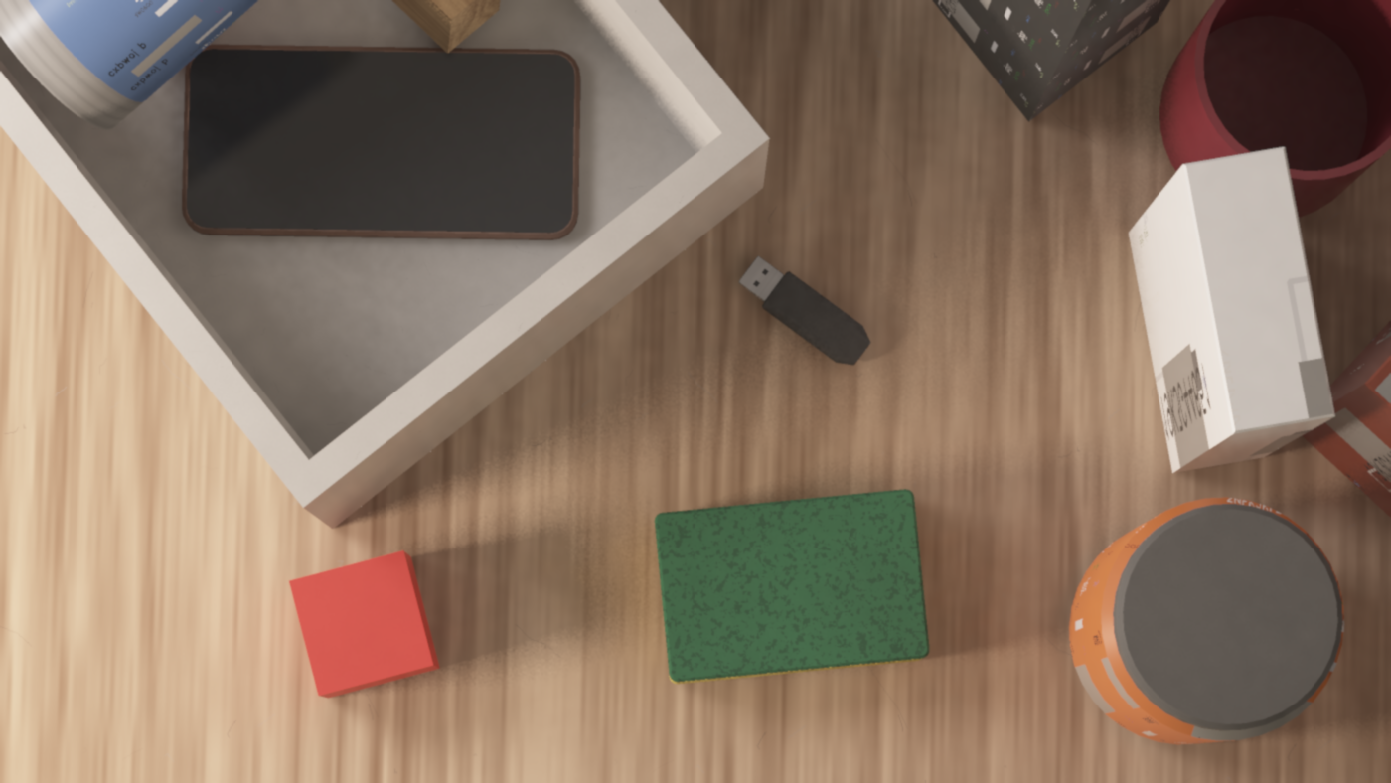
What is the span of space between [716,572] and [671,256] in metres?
0.120

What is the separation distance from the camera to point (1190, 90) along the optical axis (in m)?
1.486

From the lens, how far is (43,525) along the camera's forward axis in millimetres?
1566

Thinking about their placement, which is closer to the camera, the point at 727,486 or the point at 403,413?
the point at 403,413

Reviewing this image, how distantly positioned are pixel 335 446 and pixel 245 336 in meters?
0.134

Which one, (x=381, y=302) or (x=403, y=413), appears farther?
(x=381, y=302)

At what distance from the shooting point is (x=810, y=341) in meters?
1.565

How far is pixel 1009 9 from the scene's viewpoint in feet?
4.796

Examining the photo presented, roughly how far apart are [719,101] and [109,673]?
0.314 m

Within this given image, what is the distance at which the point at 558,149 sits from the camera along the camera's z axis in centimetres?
156.7

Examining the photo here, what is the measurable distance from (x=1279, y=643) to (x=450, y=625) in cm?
31.6

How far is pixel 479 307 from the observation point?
1570 mm

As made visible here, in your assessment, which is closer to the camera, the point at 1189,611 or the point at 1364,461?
the point at 1189,611

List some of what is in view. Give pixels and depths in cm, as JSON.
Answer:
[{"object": "jar", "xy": [1207, 623], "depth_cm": 141.7}, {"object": "box", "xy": [1230, 311], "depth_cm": 139.7}]

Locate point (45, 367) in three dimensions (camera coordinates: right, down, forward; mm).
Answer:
(-236, -9, 1571)

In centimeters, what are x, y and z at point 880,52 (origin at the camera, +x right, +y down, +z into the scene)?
(6.8, -12.4, 158.2)

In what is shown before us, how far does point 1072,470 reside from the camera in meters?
1.568

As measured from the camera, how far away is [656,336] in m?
1.572
